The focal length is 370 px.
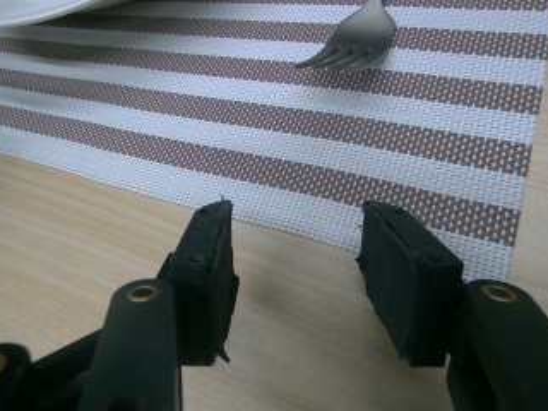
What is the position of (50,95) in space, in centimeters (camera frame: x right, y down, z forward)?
(-11.4, -5.6, 18.5)

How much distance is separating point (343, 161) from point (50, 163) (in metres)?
0.130

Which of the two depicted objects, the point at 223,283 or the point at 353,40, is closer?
the point at 223,283

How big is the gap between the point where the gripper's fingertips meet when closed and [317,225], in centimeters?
1.2

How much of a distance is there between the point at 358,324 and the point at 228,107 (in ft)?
0.318

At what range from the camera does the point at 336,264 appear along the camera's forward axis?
0.376 feet

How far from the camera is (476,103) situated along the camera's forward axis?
0.410 ft

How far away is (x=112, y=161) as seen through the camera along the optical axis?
0.155 metres

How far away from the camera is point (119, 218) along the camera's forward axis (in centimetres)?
14.2

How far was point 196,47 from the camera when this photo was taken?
172 mm

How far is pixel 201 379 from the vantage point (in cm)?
11.0

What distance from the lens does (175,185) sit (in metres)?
0.142

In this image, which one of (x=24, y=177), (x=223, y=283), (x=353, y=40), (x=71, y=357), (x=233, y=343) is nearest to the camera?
(x=71, y=357)

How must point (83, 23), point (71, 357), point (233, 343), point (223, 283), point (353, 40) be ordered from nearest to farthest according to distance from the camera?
point (71, 357)
point (223, 283)
point (233, 343)
point (353, 40)
point (83, 23)

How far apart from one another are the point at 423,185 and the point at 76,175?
138 mm

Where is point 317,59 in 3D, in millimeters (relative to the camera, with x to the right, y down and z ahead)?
(16, -53, 136)

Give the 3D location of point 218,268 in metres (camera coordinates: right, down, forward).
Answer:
(-0.011, 0.013, 0.076)

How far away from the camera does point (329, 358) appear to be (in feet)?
0.341

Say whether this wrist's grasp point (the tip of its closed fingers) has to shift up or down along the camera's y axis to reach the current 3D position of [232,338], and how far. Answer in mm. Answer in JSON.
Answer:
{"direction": "down", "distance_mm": 34}

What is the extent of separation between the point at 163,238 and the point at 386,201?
0.255ft

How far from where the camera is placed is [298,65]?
0.433 feet

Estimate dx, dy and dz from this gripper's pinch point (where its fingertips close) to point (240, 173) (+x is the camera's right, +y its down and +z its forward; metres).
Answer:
(-0.018, -0.018, 0.024)

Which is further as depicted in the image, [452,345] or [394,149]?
[394,149]

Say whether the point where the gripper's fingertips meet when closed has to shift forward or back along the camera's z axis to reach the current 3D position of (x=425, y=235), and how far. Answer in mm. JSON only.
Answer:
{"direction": "back", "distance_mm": 36}

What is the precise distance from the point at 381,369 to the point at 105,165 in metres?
0.129

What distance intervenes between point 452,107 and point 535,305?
82 mm

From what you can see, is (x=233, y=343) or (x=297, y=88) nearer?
(x=233, y=343)
